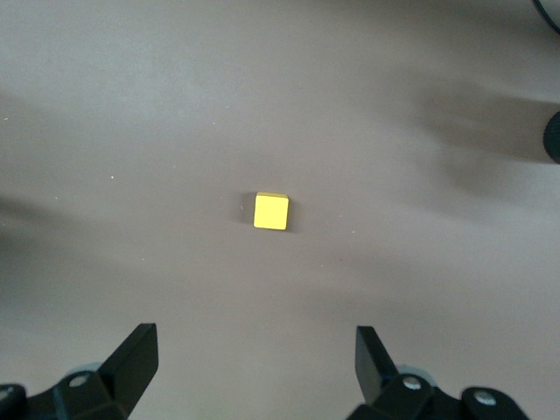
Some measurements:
Query: Distance, please: fingertips to the yellow block. I need it in centimeters. Leave out the unit.
Result: 35.8
